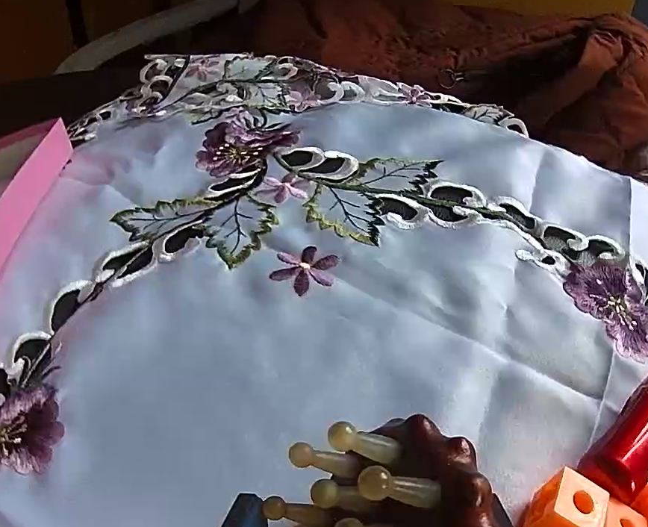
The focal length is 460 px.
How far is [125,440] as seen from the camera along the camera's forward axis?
0.14m

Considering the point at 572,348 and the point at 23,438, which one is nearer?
the point at 23,438

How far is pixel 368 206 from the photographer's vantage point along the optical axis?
234 millimetres

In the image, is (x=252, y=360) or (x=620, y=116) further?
(x=620, y=116)

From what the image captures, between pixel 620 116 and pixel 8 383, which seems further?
pixel 620 116

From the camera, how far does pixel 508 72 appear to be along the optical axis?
0.49 metres

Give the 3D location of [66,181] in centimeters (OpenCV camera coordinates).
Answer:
(-16.8, -6.4, 26.9)

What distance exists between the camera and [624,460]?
0.12 meters

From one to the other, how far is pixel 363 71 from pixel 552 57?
229 millimetres

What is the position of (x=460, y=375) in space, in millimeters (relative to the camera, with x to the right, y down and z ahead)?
(51, 41, 163)

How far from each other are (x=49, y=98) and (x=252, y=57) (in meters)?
0.26

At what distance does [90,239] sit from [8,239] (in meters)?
0.05

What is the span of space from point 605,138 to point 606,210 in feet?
0.81

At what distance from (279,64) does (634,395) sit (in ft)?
1.11

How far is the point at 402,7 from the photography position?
64.8cm

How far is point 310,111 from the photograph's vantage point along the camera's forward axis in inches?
12.67

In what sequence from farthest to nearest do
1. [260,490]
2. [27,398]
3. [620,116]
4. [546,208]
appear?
[620,116]
[546,208]
[27,398]
[260,490]

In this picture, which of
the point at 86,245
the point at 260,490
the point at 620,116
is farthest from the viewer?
the point at 620,116

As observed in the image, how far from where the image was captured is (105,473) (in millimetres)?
131

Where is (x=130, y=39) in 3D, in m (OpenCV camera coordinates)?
(-0.344, -0.423, 0.706)

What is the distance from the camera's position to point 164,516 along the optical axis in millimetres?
122

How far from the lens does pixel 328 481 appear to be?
3.87 inches

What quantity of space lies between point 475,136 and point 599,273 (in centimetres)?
13.6
